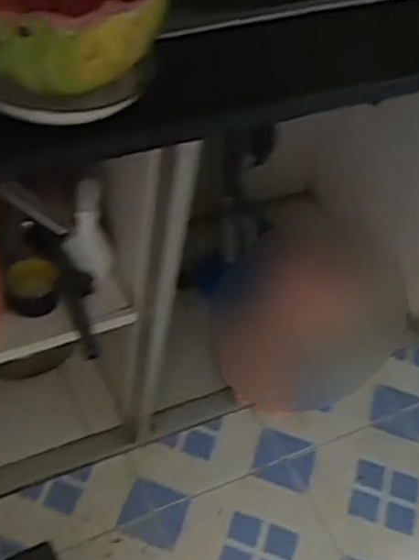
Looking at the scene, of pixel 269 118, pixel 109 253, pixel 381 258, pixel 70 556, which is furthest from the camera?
pixel 381 258

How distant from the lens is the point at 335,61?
0.94 metres

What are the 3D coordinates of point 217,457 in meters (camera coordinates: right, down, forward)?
(0.017, 0.370, 1.322)

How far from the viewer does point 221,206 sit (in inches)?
59.88

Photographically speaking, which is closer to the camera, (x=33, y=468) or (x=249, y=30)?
(x=249, y=30)

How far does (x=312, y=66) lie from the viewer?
931 mm

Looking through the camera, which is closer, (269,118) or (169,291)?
(269,118)

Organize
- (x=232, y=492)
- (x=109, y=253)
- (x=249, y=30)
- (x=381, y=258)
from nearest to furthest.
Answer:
(x=249, y=30), (x=109, y=253), (x=232, y=492), (x=381, y=258)

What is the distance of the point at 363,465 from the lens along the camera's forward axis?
1.36 m

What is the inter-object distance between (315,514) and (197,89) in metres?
0.84

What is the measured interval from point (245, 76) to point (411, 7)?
26.6 centimetres

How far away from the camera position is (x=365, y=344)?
179.2 centimetres

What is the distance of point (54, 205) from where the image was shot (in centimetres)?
101.6

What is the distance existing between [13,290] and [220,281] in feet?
2.35

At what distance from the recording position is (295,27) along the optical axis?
899 mm

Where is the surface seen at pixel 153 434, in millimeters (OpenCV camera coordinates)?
(-118, 323, 1325)

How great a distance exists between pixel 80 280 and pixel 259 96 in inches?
15.24

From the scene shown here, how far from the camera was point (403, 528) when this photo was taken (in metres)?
1.29

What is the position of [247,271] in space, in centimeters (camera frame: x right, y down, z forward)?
(9.1, -1.6, 164.6)

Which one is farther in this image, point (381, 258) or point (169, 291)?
point (381, 258)

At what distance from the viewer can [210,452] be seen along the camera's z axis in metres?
1.33

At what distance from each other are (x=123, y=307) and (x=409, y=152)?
2.767ft

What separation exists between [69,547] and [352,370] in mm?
962
